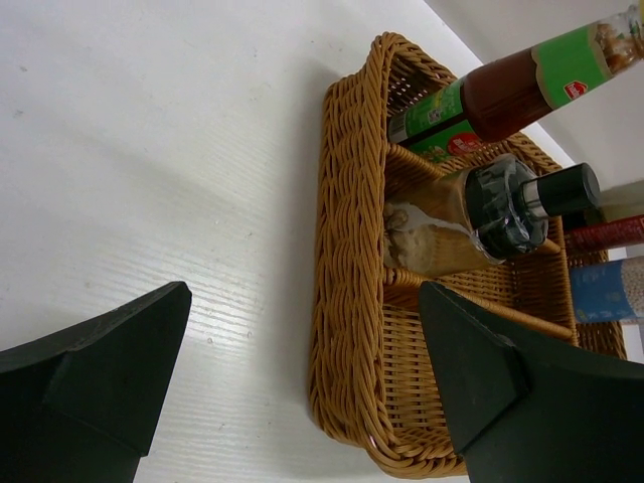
Comparing how far the point at column 560, row 186 and the point at column 443, row 45 are from the camera, the farther is the point at column 443, row 45.
Comparing how far the point at column 225, row 58 and the point at column 219, row 266 are from the camera, the farther is the point at column 225, row 58.
Comparing how far the point at column 207, row 67 and the point at column 103, row 431 are from the camera, the farther is the point at column 207, row 67.
The point at column 103, row 431 lies at a distance from the point at column 225, row 58 of about twenty-four centimetres.
Measured from the camera, the point at column 42, row 346 is nine centimetres away.
Measured in 3D, the distance from the point at column 207, row 67 to the point at column 219, row 266 is thirteen centimetres.
